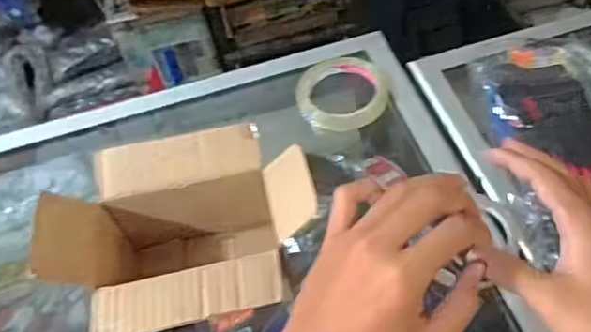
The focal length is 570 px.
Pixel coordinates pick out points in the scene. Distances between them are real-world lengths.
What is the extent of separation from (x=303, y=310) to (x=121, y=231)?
0.756ft

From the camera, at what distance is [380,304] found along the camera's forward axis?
0.316 metres

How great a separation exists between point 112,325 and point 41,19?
66.37 inches

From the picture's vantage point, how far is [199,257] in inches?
21.25

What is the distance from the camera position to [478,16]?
1938 millimetres

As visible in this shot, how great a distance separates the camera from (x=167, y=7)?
1.694 metres

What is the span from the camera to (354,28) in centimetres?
183.7

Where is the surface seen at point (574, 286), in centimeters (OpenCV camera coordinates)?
(16.6, 7.3, 31.8)

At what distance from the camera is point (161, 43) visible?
1.756 meters

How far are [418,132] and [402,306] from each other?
0.305 meters

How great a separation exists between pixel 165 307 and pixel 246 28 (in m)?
1.470

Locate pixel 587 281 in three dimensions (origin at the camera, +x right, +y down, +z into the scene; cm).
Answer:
(17.3, 7.0, 31.6)

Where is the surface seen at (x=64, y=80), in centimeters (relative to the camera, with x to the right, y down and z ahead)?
(-68.5, -26.8, 197.6)

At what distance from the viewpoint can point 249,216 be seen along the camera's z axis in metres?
0.533

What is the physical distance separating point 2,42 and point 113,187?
168.2cm

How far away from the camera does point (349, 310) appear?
322 mm

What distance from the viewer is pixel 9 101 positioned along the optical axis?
1.906 meters

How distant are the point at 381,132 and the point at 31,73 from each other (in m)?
1.457
